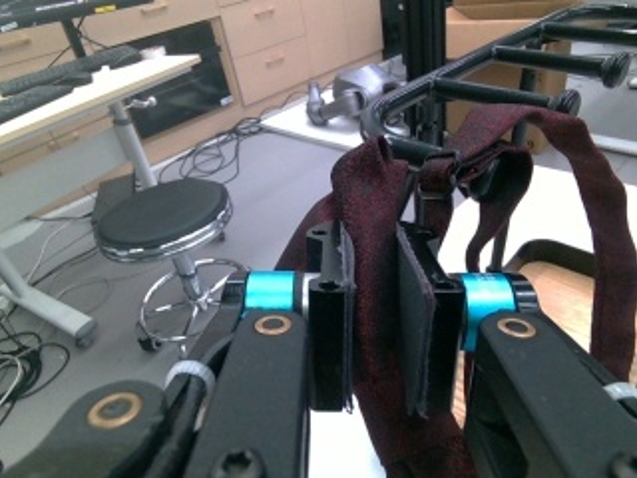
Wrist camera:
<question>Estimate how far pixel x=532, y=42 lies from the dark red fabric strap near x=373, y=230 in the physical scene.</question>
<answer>15.7 cm.</answer>
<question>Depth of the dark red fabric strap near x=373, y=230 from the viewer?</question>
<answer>10.3 cm.</answer>
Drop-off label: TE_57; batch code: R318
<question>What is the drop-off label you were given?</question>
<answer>The drop-off label is TE_57.</answer>
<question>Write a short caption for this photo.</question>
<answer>A robot gripper holds a dark red strap in a cluttered workspace.</answer>
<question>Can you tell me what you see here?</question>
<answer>Your gripper's two black fingers are around a dark red fabric strap beside a black rack, with a round black stool, a desk, loose cables on the floor and wooden drawers in the background.</answer>
